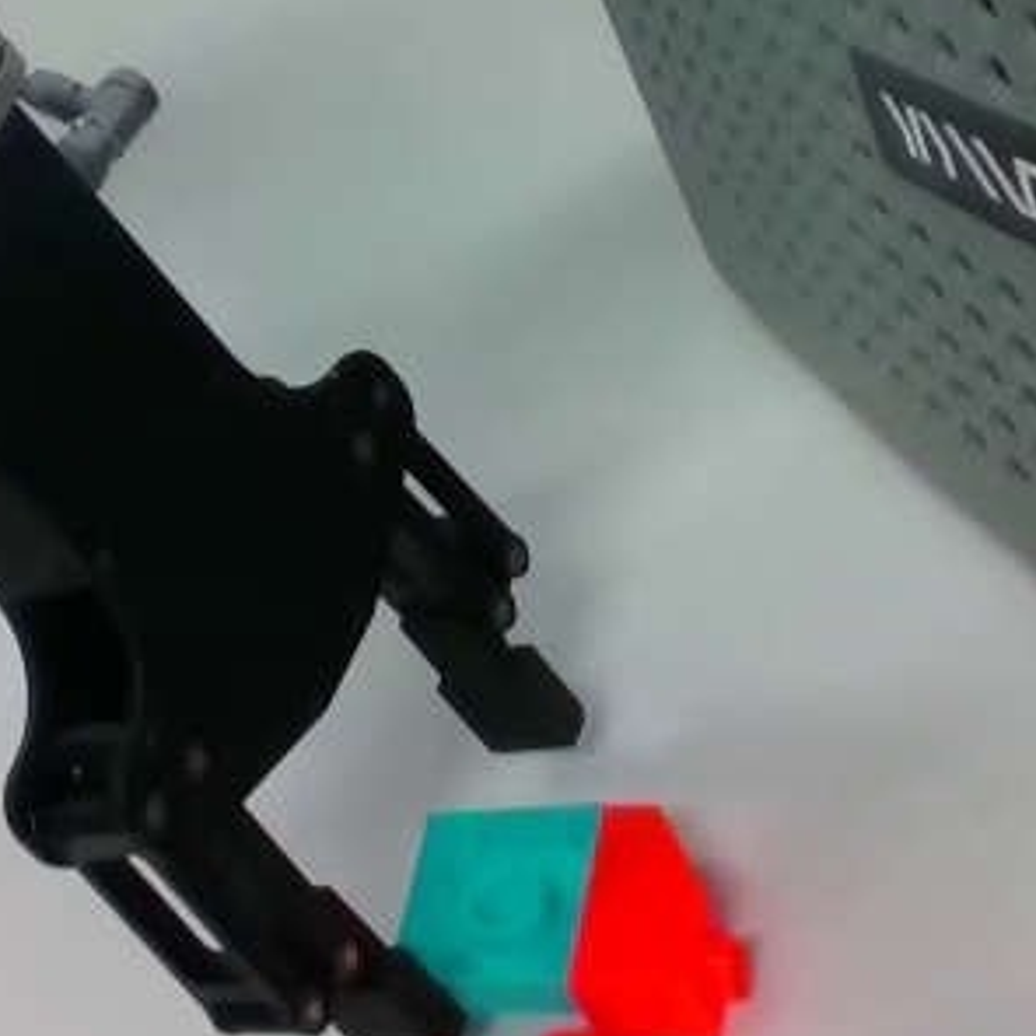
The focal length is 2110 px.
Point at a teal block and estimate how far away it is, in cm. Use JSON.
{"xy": [498, 887], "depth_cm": 32.8}
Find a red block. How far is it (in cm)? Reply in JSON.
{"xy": [663, 974], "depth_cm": 30.0}
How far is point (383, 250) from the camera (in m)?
0.496
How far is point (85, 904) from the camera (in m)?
0.373
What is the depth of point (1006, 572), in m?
0.348
